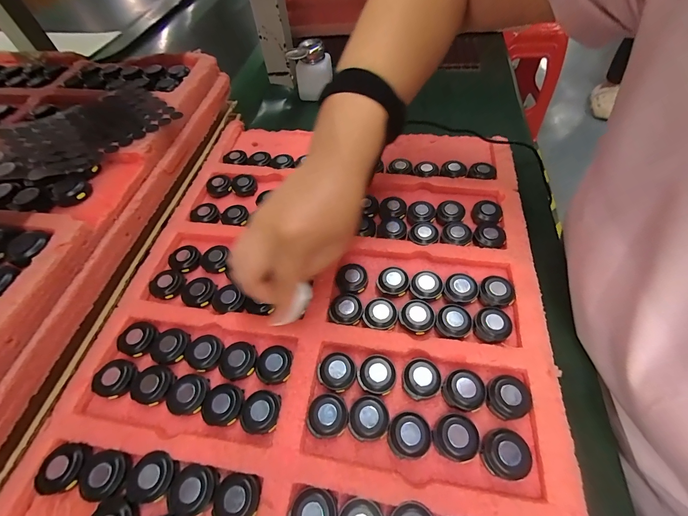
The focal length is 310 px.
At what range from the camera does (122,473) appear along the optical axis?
0.706 feet

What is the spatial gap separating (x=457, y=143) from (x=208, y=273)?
0.346 metres

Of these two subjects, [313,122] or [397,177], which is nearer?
[397,177]

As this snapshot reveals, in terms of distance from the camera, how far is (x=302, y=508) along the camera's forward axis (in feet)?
0.646

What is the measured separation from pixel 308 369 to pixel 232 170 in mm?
271

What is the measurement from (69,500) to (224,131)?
0.406 m

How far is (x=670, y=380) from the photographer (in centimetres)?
17.8

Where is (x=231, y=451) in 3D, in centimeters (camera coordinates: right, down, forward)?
(-8.0, 13.8, 21.7)

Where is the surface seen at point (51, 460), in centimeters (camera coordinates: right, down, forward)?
(-20.7, 14.3, 21.6)

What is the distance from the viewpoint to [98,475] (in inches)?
8.29

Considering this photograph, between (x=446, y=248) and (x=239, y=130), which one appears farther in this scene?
(x=239, y=130)

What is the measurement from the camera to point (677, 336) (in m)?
0.175

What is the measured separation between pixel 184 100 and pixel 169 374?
30.6 cm

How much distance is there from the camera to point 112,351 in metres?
0.263

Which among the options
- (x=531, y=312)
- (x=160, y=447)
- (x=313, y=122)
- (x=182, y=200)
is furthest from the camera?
(x=313, y=122)

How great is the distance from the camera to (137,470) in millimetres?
214

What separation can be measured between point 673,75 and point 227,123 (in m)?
0.458

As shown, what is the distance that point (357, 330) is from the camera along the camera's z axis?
0.863ft

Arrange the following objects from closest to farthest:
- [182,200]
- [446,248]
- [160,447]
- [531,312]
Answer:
[160,447], [531,312], [446,248], [182,200]

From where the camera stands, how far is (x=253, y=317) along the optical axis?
0.276 m

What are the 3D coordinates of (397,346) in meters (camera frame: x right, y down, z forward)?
(0.044, 0.073, 0.253)

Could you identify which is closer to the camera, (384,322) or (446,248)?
(384,322)

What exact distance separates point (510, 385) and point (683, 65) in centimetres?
21.7
